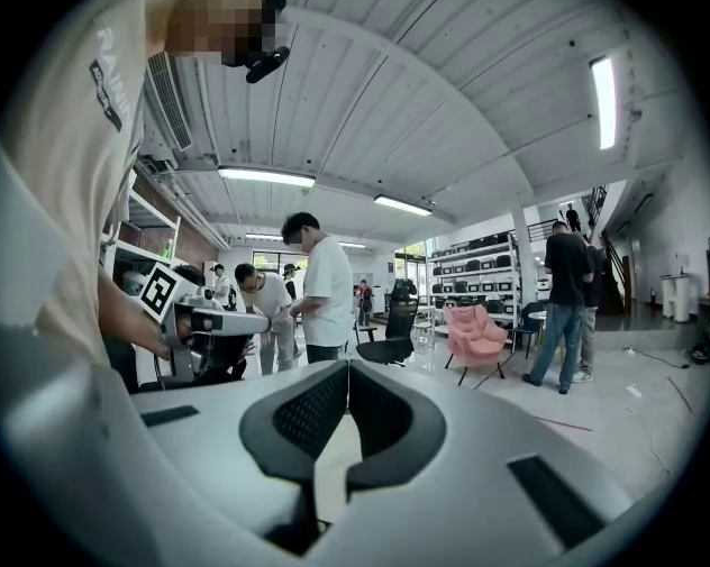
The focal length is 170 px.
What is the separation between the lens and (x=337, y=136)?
63.26 inches

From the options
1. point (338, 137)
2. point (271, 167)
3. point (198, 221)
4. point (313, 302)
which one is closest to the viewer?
point (313, 302)

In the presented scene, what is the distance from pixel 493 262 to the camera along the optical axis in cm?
268.5

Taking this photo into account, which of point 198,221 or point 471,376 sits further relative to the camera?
point 198,221

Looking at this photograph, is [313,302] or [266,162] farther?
[266,162]

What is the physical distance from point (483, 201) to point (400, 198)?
1787 mm

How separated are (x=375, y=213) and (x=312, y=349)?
134.98 inches

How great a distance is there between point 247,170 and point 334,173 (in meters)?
1.27

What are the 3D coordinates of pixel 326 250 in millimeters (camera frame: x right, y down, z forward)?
(-159, -181, 924)

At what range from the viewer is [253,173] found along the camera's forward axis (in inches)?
62.00

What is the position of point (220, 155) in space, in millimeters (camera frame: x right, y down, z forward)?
(-1807, -1722, 1572)

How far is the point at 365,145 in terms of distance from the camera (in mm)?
1768

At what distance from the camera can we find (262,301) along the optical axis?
1353 millimetres

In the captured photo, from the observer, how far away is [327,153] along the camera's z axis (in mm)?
1870

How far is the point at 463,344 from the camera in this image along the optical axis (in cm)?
169.1

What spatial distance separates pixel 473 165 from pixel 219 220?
5088 mm

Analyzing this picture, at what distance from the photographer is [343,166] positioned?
7.131 ft

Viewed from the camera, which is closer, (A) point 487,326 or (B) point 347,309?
(B) point 347,309

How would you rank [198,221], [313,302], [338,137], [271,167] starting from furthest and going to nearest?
[198,221]
[271,167]
[338,137]
[313,302]

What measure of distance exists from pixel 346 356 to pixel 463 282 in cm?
280.7

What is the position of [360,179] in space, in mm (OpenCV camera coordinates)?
(87, -1684, 2474)

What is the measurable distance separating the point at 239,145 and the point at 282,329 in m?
2.31

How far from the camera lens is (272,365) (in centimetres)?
166.9
